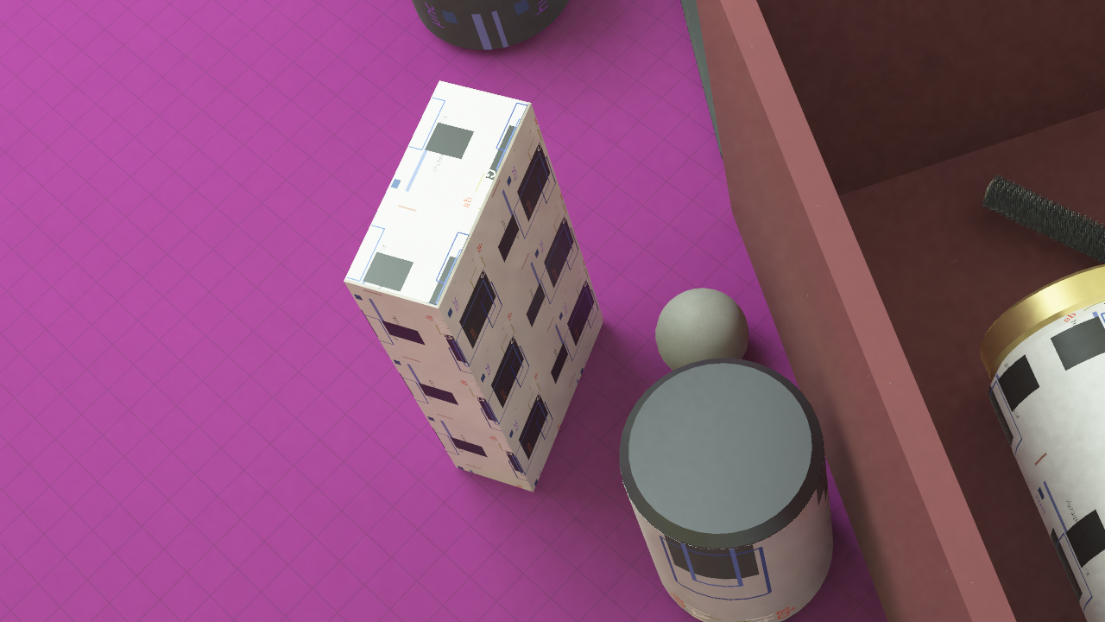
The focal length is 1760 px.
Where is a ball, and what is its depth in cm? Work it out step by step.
Location: (701, 328)
Opposite edges: (656, 333), (745, 319)
Span in the image = √((745 − 656)² + (333 − 319)²) = 90 px
Physical span ≈ 3.8 cm
Depth = focal length × physical span ÷ span in the image = 1760 × 3.8 ÷ 90 = 74.3 cm
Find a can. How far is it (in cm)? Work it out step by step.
Location: (730, 490)
Opposite edges: (630, 501), (827, 482)
Span in the image = √((827 − 630)² + (501 − 482)²) = 198 px
Physical span ≈ 7.1 cm
Depth = focal length × physical span ÷ span in the image = 1760 × 7.1 ÷ 198 = 63.1 cm
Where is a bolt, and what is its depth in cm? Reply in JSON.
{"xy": [1045, 217], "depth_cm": 74.4}
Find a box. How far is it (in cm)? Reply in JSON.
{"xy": [480, 284], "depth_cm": 63.2}
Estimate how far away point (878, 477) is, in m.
0.583
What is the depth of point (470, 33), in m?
0.848
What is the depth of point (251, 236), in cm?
84.2
